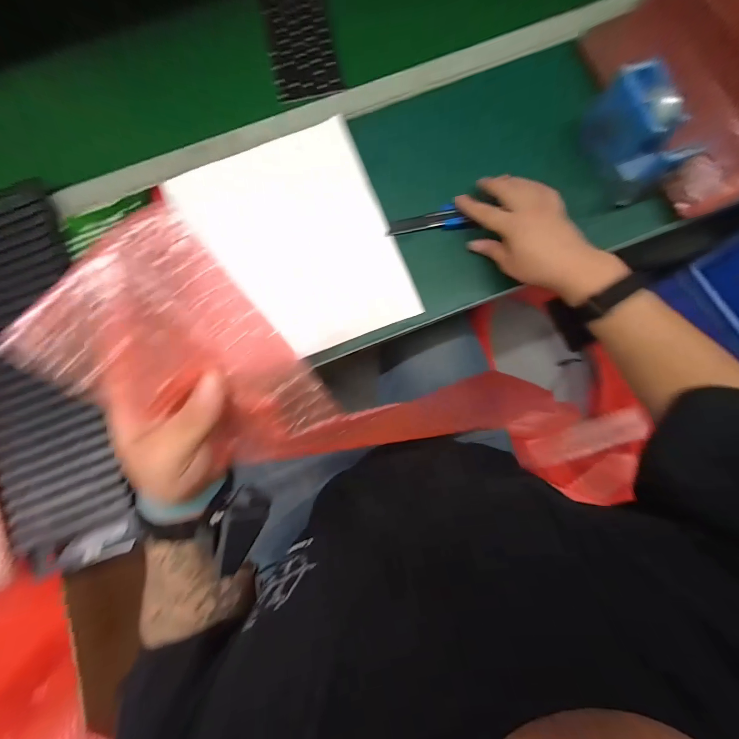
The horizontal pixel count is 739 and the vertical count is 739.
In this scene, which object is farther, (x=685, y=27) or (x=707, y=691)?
(x=685, y=27)

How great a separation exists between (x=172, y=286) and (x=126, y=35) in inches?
27.76

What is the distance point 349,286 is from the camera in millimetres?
438

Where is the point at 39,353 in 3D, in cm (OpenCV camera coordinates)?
(-15.0, -0.7, 15.1)

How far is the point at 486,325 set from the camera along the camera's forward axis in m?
1.000

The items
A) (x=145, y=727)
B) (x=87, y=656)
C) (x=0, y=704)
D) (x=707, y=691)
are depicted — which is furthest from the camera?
(x=0, y=704)

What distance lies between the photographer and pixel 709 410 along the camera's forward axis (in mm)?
377

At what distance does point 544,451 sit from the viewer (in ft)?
3.303

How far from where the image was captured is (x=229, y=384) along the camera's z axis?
18.8cm

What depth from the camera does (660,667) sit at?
0.298 meters

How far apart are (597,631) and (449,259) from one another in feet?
1.493

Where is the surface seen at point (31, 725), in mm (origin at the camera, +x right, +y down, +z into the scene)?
(-536, 565, 528)

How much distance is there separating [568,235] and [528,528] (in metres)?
0.342

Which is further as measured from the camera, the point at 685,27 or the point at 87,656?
the point at 87,656

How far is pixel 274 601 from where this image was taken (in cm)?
24.8

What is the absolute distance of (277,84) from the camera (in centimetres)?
46.8

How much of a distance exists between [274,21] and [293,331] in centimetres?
46.3

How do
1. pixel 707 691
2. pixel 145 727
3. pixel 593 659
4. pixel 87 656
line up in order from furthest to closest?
pixel 87 656
pixel 593 659
pixel 707 691
pixel 145 727

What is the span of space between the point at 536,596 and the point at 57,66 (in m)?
1.081

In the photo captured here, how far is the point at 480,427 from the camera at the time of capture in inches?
19.00

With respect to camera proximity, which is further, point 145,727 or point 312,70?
point 312,70

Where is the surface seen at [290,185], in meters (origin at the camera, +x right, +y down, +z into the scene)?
(-0.107, -0.250, 0.453)

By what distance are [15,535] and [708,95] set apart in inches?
37.85
